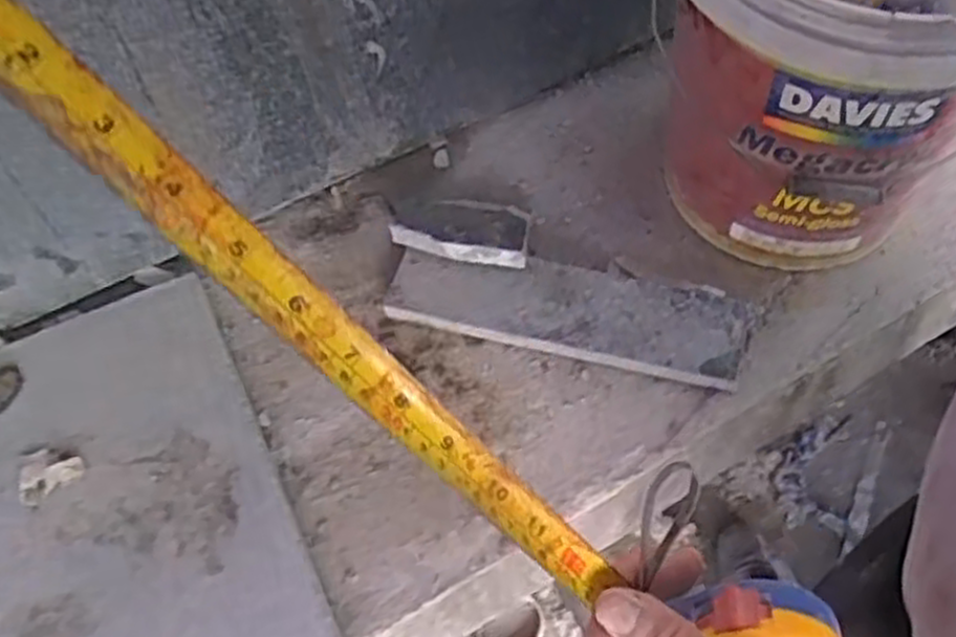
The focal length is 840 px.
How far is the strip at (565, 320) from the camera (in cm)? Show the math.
Edge pixels: (393, 276), (746, 351)
Actual size ≈ 33.3 cm
Size in pixels = √((746 - 393)² + (351 - 276)²) = 361 px
Distance from the camera = focal length · actual size / size in pixels = 840 · 33.3 / 361 = 77.5 cm
